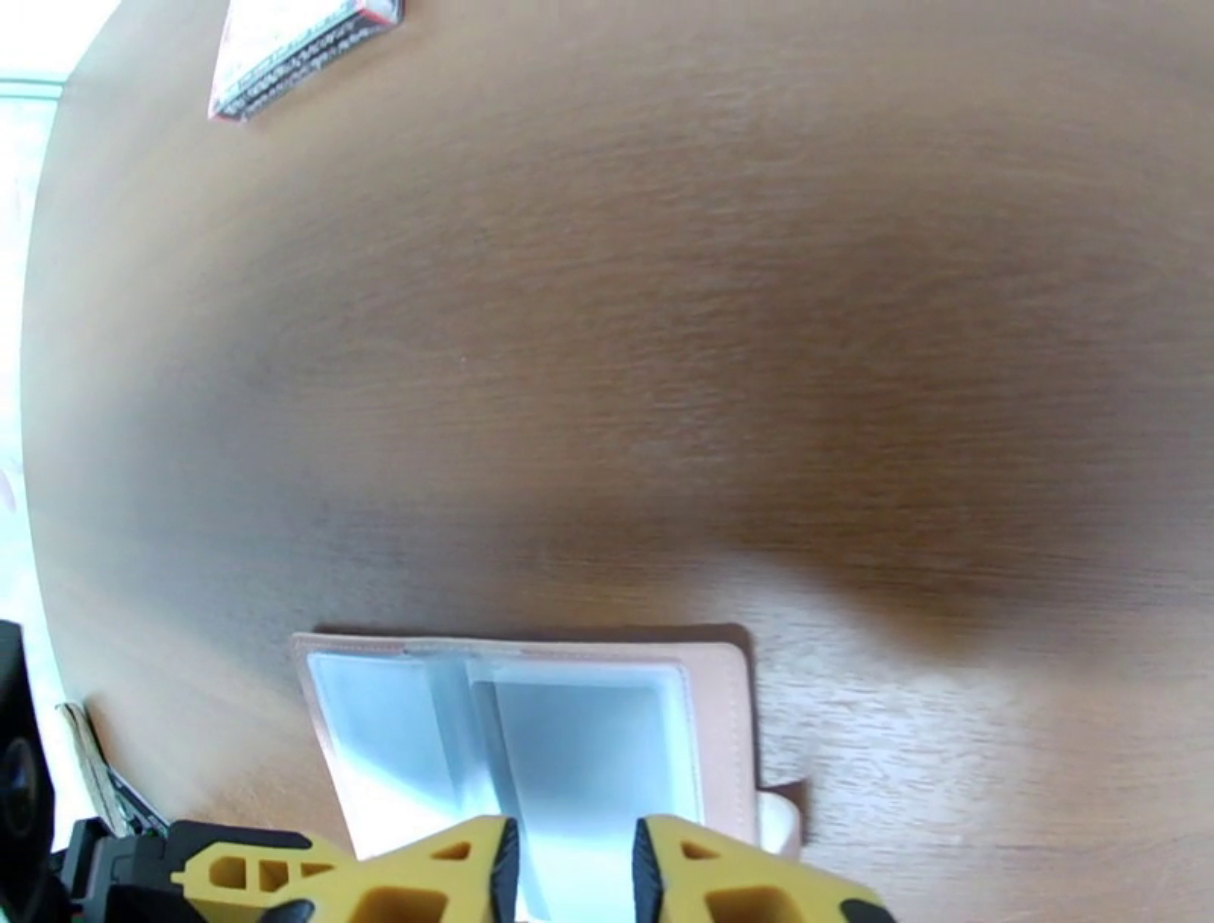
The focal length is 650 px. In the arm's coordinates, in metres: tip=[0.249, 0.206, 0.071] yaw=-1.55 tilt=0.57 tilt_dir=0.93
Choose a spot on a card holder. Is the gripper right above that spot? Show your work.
Card holder: at (566, 738)
Going straight down, the gripper lands at: (719, 686)
Offset right in the picture ~ -0.038 m
Offset up in the picture ~ -0.020 m
Picture right, in the arm's axes = (cos(yaw), sin(yaw)) = (cos(-1.55), sin(-1.55)) = (0.021, -1.000)
Picture up, in the arm's axes = (-sin(yaw), cos(yaw)) = (1.000, 0.021)
Move = offset right * picture right + offset up * picture up = -0.038 * (0.021, -1.000) + (-0.020) * (1.000, 0.021) = (-0.021, 0.038) m
Goal = tip + move = (0.249, 0.206) + (-0.021, 0.038) = (0.228, 0.244) m
Length of the move = sqrt((-0.021)**2 + 0.038**2) = 0.043 m
Lined up (within 0.02 m)? 0.043 >= 0.02, so no
